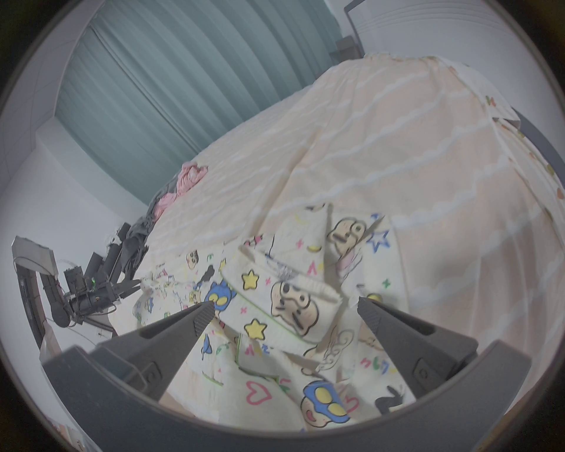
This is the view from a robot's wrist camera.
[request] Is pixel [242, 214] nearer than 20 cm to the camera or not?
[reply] Nope.
